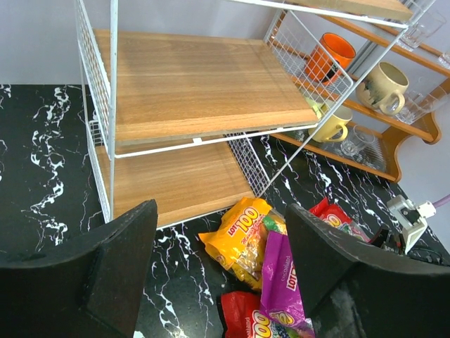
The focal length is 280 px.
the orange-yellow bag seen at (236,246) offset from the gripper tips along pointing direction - 12 centimeters.
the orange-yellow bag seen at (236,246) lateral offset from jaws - Right by 2 centimeters.
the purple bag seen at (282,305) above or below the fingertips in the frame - Below.
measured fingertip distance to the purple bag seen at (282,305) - 29 centimeters.
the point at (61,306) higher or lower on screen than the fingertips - Lower.
